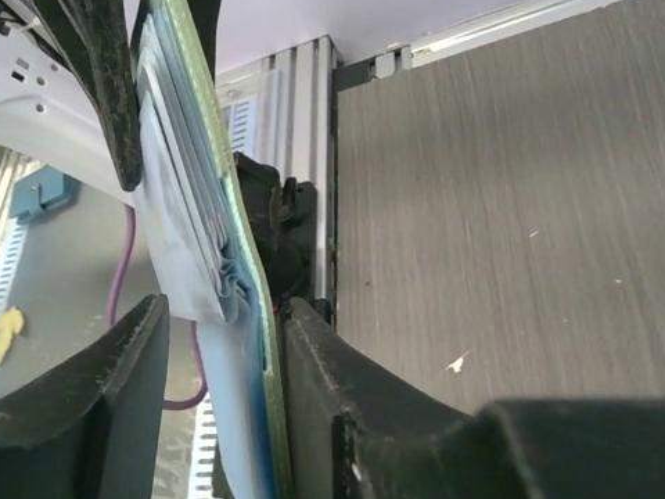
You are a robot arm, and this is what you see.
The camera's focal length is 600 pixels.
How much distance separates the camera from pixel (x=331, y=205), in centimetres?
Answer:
61.2 cm
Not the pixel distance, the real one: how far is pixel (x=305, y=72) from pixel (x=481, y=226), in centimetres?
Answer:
30.1 cm
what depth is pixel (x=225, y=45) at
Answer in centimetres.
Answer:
73.3 cm
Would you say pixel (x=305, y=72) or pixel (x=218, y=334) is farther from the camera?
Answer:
Pixel (x=305, y=72)
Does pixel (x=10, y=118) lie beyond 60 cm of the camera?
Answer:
Nope
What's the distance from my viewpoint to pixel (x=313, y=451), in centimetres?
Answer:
8.5 cm
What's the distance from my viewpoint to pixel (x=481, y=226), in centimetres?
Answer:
52.7 cm
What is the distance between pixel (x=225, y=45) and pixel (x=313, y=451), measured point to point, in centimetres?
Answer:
72.0 cm
